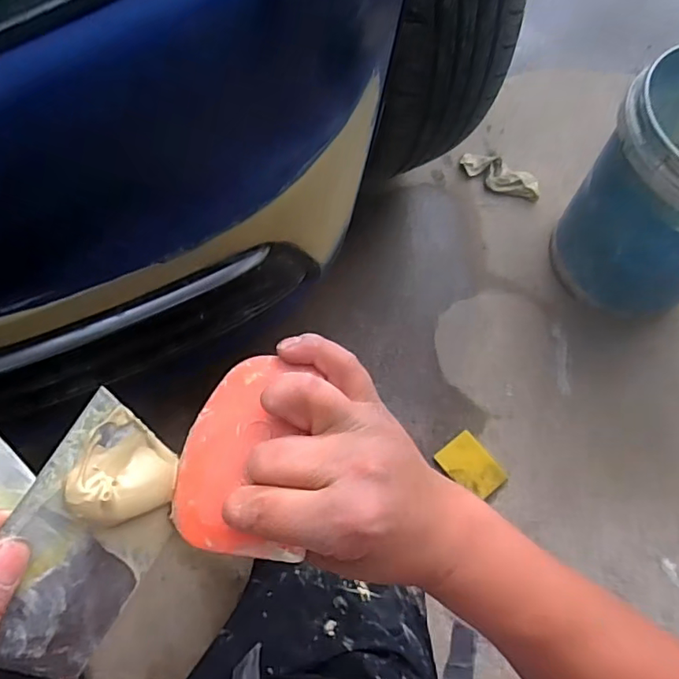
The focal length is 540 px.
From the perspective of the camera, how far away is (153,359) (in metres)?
0.553

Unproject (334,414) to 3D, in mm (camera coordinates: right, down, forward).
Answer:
(-3, 38, 271)

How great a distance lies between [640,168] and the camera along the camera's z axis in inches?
29.25

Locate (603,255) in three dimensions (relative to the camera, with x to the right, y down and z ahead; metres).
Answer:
(0.432, -0.137, 0.889)

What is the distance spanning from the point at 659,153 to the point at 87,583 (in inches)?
31.14

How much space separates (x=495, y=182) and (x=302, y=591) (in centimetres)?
86.9

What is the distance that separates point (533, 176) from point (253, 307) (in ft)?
2.552

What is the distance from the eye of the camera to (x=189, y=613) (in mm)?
811

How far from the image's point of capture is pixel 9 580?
23.5cm

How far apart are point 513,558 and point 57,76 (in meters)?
0.386

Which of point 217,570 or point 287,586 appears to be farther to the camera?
point 217,570

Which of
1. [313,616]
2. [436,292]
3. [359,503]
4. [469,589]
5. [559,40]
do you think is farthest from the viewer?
[559,40]

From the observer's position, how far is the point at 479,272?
1.035 m

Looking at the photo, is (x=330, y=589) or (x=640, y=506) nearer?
(x=330, y=589)

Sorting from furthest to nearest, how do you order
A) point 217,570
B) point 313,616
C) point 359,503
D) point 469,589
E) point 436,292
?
point 436,292, point 217,570, point 313,616, point 469,589, point 359,503

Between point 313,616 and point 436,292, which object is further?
point 436,292

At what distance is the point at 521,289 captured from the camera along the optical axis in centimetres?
102.0

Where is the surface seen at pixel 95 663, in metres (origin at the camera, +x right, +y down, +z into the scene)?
(-0.349, 0.464, 0.778)

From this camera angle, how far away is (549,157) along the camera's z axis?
3.687ft

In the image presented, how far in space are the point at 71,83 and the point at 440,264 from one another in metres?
0.794

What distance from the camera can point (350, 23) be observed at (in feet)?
1.281

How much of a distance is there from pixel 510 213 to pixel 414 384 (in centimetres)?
44.1

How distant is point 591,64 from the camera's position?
1277 mm
